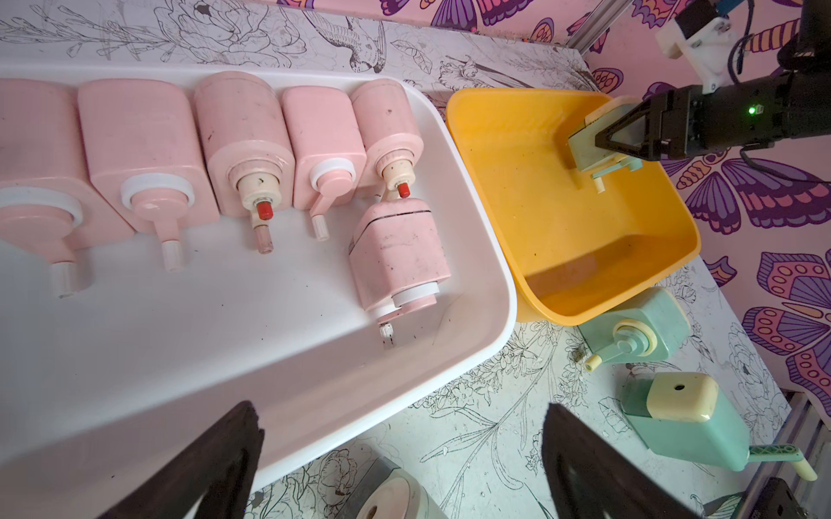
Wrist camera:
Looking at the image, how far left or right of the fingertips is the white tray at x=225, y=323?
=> Left by 131 millimeters.
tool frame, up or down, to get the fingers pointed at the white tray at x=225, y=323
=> Down.
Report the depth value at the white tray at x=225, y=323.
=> About 217 millimeters.
